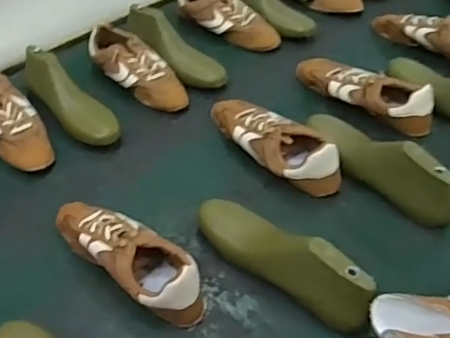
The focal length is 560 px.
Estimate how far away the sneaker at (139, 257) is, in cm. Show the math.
Edge pixels: (58, 209), (205, 311)
Real span parallel to the image plane ≈ 24.5 cm
Span in pixels = √((205 − 58)² + (311 − 209)²) = 179 px
Depth = focal length × real span ÷ span in pixels = 560 × 24.5 ÷ 179 = 76.6 cm
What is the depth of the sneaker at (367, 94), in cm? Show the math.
Edge pixels: (295, 72), (434, 107)
Real span parallel to the image plane ≈ 25.8 cm
Span in pixels = √((434 − 295)² + (107 − 72)²) = 143 px
Depth = focal length × real span ÷ span in pixels = 560 × 25.8 ÷ 143 = 101.0 cm
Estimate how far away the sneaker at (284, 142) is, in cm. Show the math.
Edge pixels: (211, 107), (341, 184)
Real span parallel to the image plane ≈ 25.0 cm
Span in pixels = √((341 − 211)² + (184 − 107)²) = 151 px
Depth = focal length × real span ÷ span in pixels = 560 × 25.0 ÷ 151 = 92.7 cm
